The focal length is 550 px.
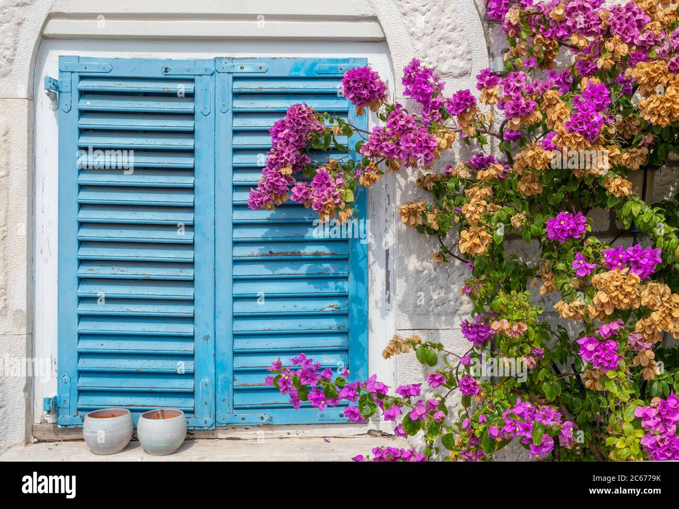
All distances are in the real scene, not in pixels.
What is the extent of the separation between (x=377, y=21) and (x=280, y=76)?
593 millimetres

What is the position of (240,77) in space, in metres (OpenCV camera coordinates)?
(-0.52, -0.93, 2.85)

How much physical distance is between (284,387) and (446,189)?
126cm

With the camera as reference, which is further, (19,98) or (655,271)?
(19,98)

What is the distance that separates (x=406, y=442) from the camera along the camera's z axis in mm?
2825

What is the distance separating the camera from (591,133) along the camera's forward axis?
2.14 meters

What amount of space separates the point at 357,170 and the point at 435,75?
0.60 m

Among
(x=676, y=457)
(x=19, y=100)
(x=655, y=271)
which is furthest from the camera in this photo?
(x=19, y=100)

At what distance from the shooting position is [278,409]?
2.84 m

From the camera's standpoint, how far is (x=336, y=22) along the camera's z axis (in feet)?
9.48

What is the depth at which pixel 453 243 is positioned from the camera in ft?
9.35

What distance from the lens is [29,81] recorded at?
2.79 meters

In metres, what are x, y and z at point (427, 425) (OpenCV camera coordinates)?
(0.36, 0.70, 2.23)

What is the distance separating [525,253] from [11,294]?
265 centimetres

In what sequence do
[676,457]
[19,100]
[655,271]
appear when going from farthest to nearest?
[19,100]
[655,271]
[676,457]

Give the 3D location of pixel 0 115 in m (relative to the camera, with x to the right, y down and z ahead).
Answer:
(-1.72, -0.71, 2.78)

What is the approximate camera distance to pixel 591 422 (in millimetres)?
2625

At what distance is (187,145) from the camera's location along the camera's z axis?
2.83m

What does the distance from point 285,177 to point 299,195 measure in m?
0.13

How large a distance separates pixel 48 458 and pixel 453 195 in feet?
7.68

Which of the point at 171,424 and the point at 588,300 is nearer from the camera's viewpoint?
the point at 588,300

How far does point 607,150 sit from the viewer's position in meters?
2.24
